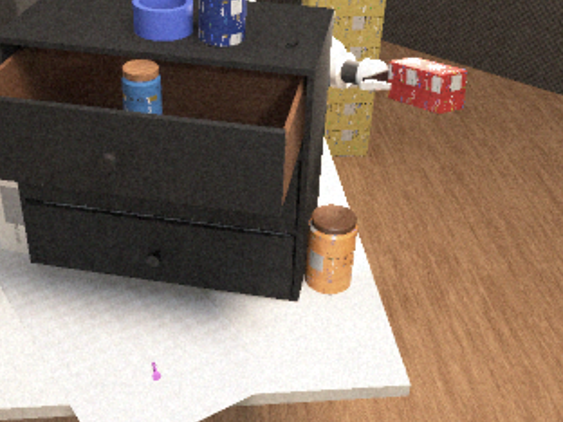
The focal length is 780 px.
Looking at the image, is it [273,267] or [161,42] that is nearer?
[161,42]

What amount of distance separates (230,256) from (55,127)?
0.417 meters

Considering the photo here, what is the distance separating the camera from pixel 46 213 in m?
1.379

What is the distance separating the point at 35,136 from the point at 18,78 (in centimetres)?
22.7

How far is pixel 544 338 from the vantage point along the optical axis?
8.044 ft

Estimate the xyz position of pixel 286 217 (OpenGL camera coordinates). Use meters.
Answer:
(0.007, -0.010, -1.297)

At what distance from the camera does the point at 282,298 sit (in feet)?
4.581

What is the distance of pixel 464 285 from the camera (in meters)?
2.645

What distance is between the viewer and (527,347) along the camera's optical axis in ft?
7.924

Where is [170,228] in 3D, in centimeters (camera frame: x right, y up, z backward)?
(-19.3, -2.9, -135.0)

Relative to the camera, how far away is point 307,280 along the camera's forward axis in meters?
1.438

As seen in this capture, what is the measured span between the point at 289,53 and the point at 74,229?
0.508m

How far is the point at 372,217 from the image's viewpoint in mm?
2956

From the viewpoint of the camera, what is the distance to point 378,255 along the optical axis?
2764mm

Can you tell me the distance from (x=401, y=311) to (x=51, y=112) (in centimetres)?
168.7

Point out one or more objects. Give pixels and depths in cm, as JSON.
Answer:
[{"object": "jar", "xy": [331, 249], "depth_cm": 136.7}, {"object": "box", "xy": [426, 85], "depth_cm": 140.4}]
